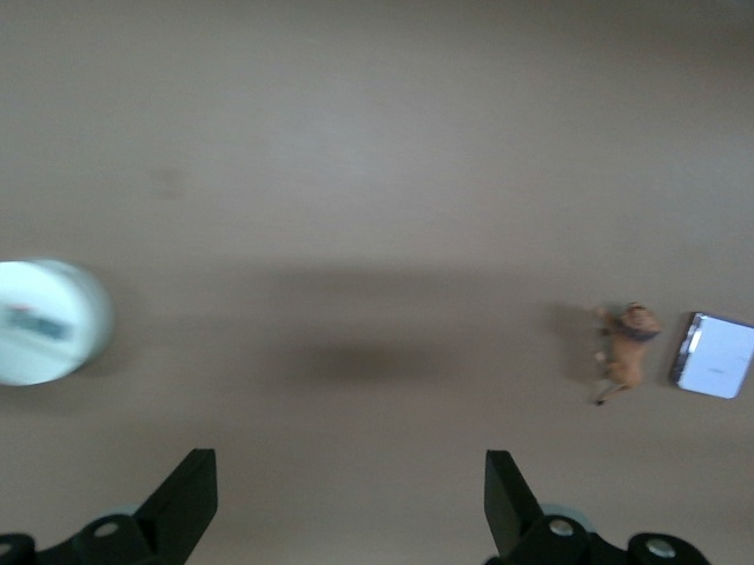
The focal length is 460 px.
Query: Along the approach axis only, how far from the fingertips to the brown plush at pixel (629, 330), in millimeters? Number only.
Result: 273
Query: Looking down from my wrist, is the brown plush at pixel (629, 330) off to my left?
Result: no
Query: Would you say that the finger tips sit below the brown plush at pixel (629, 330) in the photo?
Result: yes
